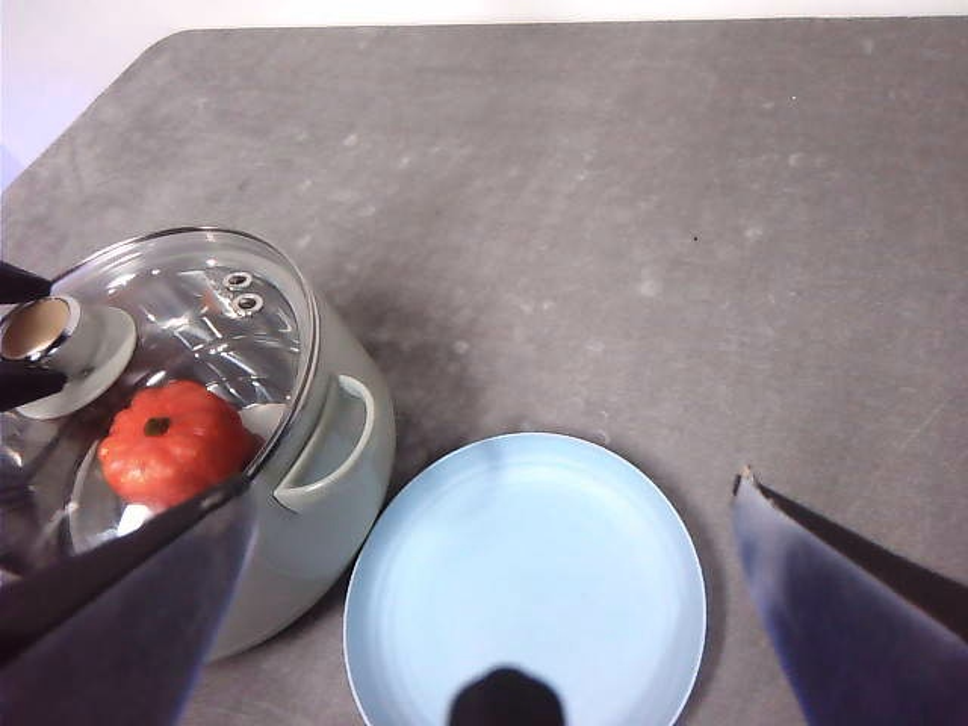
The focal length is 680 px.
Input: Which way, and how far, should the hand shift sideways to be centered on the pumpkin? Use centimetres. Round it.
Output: About 18 centimeters to the left.
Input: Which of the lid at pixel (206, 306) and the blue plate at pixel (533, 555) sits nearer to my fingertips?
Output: It's the blue plate that's closer.
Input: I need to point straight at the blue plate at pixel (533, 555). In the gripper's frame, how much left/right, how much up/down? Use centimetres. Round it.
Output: Move the gripper 2 centimeters to the right and 18 centimeters down.
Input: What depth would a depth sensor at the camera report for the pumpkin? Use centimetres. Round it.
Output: 39 centimeters, roughly.
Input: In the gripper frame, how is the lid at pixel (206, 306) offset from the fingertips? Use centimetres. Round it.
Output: The hand-frame displacement from the fingertips to the lid at pixel (206, 306) is 19 centimeters to the left, 6 centimeters down and 32 centimeters forward.
